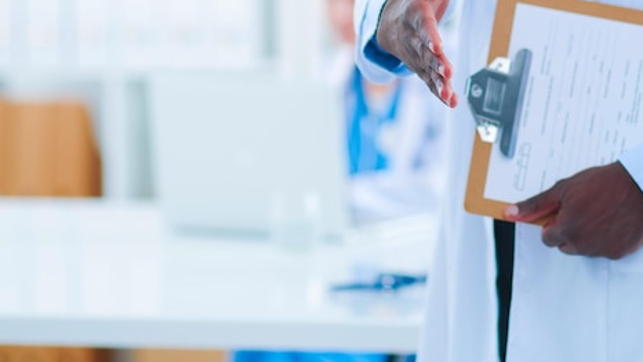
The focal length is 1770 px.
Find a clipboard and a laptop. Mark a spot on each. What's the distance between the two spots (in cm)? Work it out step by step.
Clipboard: pixel (515, 111), depth ≈ 175.3 cm
Laptop: pixel (249, 152), depth ≈ 265.2 cm
Difference across the image ≈ 36.2 cm
Depth difference = 265.2 − 175.3 = 89.9 cm
Straight-line distance = √(difference across the image² + depth difference²) = √(36.2² + 89.9²) = 96.9 cm
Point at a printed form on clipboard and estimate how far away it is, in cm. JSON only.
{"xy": [606, 111], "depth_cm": 174.8}
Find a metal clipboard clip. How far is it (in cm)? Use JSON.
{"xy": [500, 100], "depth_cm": 174.8}
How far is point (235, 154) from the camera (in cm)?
266.1
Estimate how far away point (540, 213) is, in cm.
171.9
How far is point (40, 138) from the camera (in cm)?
372.2
